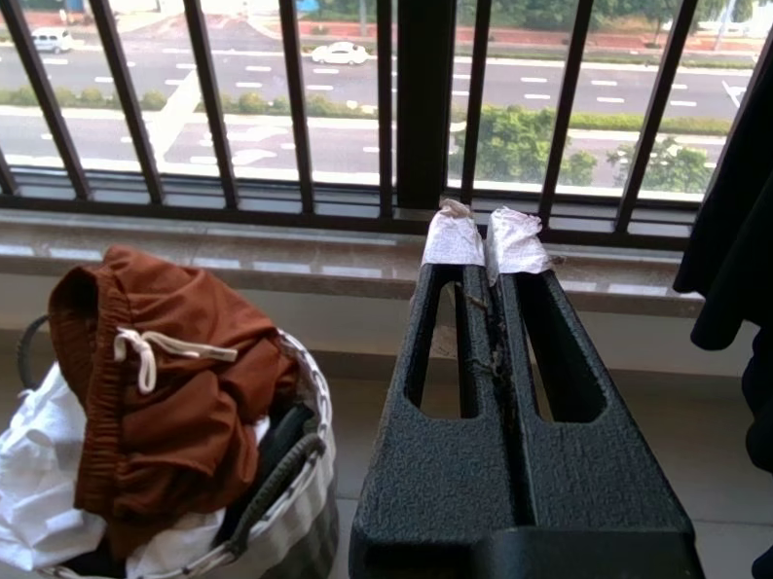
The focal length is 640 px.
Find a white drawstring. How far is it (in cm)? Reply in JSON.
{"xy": [146, 339], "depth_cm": 67.4}
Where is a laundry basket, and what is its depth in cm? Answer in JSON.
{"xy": [280, 548], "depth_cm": 70.7}
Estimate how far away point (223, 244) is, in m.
1.070
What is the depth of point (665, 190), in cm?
104.1
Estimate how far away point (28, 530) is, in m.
0.637
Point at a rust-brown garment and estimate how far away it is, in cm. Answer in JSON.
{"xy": [167, 463], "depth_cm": 63.3}
